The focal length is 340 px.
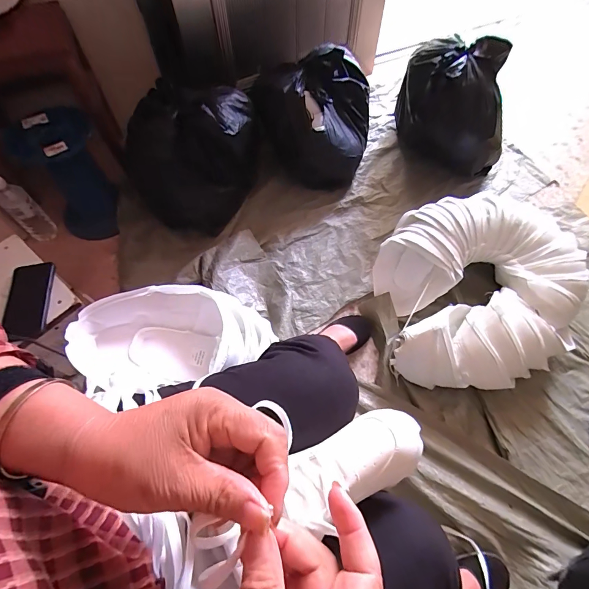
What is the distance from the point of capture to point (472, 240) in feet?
2.832

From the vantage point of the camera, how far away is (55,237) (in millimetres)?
1014

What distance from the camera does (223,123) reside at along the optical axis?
2.814 ft

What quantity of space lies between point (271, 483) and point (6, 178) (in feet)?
3.557

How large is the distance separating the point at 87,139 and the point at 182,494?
0.959 m

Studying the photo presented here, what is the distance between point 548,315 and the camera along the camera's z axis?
0.792m

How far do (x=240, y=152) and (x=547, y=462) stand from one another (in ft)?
3.342

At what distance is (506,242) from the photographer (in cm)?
85.2

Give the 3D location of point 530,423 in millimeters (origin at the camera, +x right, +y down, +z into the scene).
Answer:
(534, 293, 779)

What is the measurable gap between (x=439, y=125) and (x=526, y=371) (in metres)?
0.750

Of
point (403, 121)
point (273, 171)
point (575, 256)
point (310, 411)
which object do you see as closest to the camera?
point (310, 411)

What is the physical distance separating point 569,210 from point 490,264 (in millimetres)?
450

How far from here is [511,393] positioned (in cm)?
80.0

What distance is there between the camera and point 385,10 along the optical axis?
130.0 centimetres

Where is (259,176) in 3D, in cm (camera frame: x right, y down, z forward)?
(-10.9, -36.4, 106.5)

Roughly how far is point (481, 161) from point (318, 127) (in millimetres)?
526

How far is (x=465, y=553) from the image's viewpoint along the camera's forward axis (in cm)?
66.0

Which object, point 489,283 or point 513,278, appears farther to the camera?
point 489,283

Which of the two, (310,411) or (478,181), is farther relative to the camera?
(478,181)

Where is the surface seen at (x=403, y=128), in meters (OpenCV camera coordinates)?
(0.380, -0.578, 1.197)

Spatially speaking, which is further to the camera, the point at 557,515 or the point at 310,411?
the point at 557,515

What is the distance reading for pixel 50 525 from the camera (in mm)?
220

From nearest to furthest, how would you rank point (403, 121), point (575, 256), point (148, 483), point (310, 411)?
1. point (148, 483)
2. point (310, 411)
3. point (575, 256)
4. point (403, 121)
